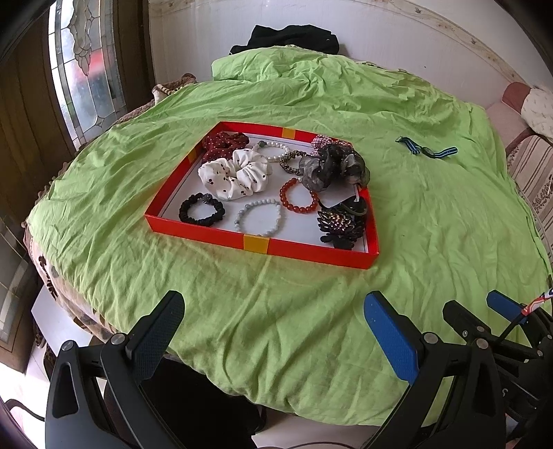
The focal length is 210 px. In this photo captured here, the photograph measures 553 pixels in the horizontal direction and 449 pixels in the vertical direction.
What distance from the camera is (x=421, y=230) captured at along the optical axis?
27.1 cm

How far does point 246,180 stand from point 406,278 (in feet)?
0.756

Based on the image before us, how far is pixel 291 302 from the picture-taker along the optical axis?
18.4 cm

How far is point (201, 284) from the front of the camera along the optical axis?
0.189 metres

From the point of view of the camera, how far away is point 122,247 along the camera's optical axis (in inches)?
8.09

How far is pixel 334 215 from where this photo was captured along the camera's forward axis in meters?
0.220

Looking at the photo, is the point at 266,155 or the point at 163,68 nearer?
the point at 266,155

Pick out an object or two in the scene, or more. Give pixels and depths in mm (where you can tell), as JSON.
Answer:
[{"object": "black garment", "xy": [294, 35]}, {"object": "blue striped strap", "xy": [427, 150], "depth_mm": 463}, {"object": "stained-glass window", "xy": [80, 76]}, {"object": "red tray", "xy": [255, 243], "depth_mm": 212}]

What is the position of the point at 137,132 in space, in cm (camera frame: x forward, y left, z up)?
(37.8, 31.9, 22.8)

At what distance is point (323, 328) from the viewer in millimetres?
174

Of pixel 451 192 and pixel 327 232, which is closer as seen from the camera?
pixel 327 232

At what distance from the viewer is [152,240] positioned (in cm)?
21.9

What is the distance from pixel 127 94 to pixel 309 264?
1181mm

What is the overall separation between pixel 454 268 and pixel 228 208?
1.089 feet

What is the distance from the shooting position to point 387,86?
473 millimetres

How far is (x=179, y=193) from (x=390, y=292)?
292mm

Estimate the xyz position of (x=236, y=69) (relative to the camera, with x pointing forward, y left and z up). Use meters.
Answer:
(0.571, 0.132, 0.560)

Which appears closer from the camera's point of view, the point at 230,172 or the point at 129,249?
the point at 129,249
